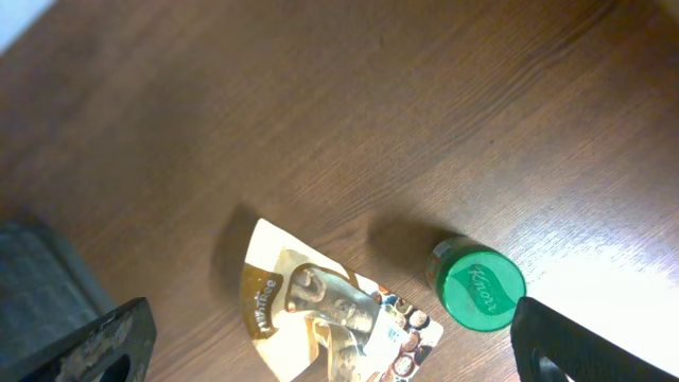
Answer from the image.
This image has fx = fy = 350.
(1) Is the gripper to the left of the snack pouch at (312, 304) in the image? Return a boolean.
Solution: false
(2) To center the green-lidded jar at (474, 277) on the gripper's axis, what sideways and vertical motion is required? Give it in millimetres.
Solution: Aligning the claw with the green-lidded jar at (474, 277) in gripper coordinates takes 109 mm right and 106 mm down.
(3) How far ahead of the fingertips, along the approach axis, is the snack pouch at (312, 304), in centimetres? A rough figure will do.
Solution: Ignoring sideways offset, the snack pouch at (312, 304) is ahead of the fingertips along the gripper's pointing direction by 18 cm.
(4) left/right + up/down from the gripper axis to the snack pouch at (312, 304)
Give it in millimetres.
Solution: To line the gripper up with the snack pouch at (312, 304) in its own frame, it should move 24 mm left and 164 mm down.
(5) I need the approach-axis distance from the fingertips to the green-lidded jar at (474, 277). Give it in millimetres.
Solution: In the pointing direction, the distance still to close between the jaws and the green-lidded jar at (474, 277) is 148 mm.
